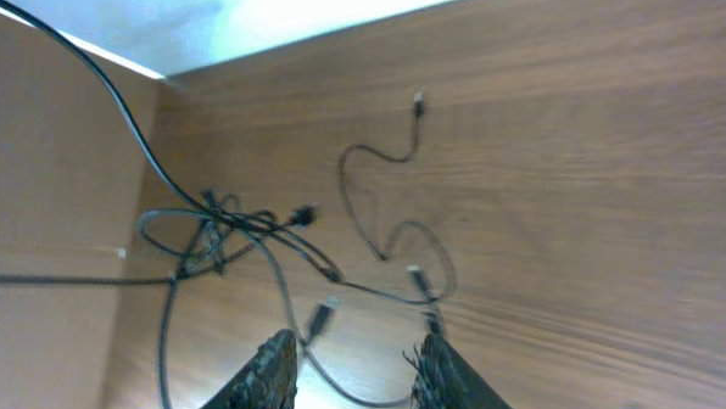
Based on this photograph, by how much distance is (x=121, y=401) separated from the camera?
0.82 metres

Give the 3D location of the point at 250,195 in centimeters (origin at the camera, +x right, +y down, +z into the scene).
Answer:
(-19.7, -1.6, 69.3)

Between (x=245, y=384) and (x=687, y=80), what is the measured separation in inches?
18.32

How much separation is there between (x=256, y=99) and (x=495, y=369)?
590mm

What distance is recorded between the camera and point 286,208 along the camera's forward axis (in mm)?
638

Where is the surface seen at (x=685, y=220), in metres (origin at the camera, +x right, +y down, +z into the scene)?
(0.288, 0.015, 0.351)

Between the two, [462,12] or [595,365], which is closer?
[595,365]

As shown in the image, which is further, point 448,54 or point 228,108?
point 228,108

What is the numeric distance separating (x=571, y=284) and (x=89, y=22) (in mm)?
902

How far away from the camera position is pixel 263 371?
70 mm

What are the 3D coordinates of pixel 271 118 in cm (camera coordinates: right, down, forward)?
(-16.2, -15.2, 69.8)

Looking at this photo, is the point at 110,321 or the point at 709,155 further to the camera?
the point at 110,321

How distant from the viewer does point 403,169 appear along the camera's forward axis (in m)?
0.53

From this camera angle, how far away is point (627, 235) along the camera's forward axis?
37.3cm

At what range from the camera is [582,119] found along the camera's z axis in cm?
41.2

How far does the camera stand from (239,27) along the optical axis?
0.68m

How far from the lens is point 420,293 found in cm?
48.2

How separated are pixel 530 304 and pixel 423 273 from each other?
127 mm

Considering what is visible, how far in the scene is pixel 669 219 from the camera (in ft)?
1.17

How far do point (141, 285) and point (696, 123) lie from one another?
958 millimetres

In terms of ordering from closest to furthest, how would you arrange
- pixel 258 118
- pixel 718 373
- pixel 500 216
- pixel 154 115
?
pixel 718 373
pixel 500 216
pixel 258 118
pixel 154 115

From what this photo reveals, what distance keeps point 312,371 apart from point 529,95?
0.46 meters

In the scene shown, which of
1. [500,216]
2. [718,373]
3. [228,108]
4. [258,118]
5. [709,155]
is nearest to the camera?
[718,373]
